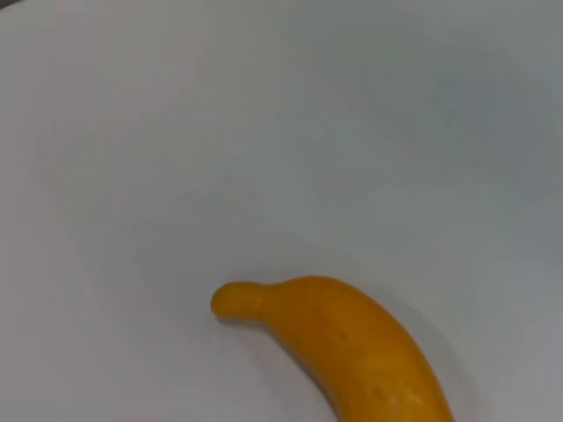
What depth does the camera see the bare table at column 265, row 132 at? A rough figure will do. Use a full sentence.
Seen from the camera, the bare table at column 265, row 132 lies at a depth of 29 centimetres.
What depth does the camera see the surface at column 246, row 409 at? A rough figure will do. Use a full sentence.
Seen from the camera, the surface at column 246, row 409 lies at a depth of 22 centimetres.
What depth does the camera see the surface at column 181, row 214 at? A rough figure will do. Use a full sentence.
Seen from the camera, the surface at column 181, row 214 lies at a depth of 28 centimetres.
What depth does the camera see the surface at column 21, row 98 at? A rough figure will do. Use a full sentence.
Seen from the camera, the surface at column 21, row 98 lies at a depth of 34 centimetres.
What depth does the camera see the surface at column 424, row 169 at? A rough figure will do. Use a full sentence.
Seen from the camera, the surface at column 424, row 169 lies at a depth of 27 centimetres.
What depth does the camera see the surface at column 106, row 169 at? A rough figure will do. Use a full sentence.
Seen from the camera, the surface at column 106, row 169 lies at a depth of 30 centimetres.
